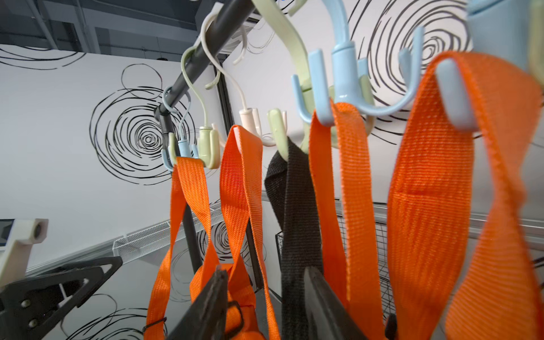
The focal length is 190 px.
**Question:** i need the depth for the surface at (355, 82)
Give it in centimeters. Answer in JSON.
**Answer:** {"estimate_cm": 10.2}

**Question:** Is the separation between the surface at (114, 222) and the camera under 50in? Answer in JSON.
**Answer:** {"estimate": true}

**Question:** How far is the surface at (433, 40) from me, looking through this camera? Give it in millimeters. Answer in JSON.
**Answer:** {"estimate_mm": 297}

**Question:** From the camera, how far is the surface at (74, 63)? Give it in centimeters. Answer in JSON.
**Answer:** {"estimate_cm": 55.8}

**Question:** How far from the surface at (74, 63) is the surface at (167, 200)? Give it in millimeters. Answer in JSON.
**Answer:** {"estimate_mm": 466}

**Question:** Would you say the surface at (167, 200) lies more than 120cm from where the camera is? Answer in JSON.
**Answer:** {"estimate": false}

